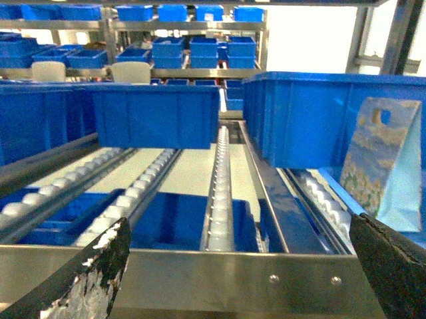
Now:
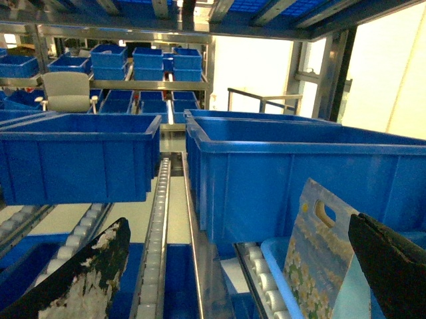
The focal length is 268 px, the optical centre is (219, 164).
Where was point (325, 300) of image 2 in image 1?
[377, 185]
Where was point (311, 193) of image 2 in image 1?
[367, 107]
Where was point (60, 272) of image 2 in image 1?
on the gripper
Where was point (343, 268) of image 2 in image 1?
[396, 150]
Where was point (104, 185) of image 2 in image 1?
[176, 132]
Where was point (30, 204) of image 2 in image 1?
[117, 146]
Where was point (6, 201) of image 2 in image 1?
[100, 143]
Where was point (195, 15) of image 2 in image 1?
out of view
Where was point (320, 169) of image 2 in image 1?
hidden
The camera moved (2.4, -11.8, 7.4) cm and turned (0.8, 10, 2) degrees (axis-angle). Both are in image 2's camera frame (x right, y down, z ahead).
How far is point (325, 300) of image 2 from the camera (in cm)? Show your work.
In image 1: (377, 185)
Lens distortion: small
Without the rotation = (377, 185) rotated by (-0.8, -10, -2) degrees = (320, 183)
Parallax in y = 183 - 300 = -117 px
Pixels from centre = 183 - 164 = 19 px
Depth = (focal length * move down - pixels from centre * move ahead) / parallax = (268 * (-11.8) - 19 * 7.4) / (-117) = (-3162.4 - 140.6) / (-117) = -3303 / (-117) = 28.2 cm
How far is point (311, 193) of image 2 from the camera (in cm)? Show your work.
In image 1: (367, 107)
Lens distortion: small
Without the rotation = (367, 107) rotated by (-0.8, -10, -2) degrees = (309, 111)
Parallax in y = 111 - 193 = -82 px
Pixels from centre = 111 - 164 = -53 px
Depth = (focal length * move down - pixels from centre * move ahead) / parallax = (268 * (-11.8) - (-53) * 7.4) / (-82) = (-3162.4 - (-392.2)) / (-82) = -2770.2 / (-82) = 33.8 cm
